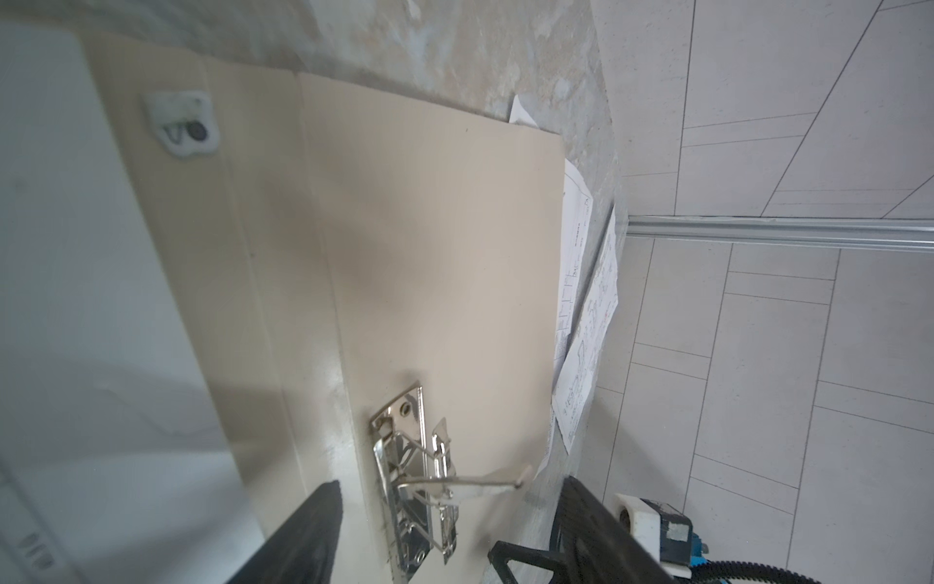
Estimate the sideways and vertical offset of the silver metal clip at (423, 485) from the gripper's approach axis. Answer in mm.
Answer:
Shift 12 millimeters left and 43 millimeters down.
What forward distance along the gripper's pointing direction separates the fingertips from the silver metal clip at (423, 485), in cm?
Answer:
The silver metal clip at (423, 485): 3.6 centimeters.
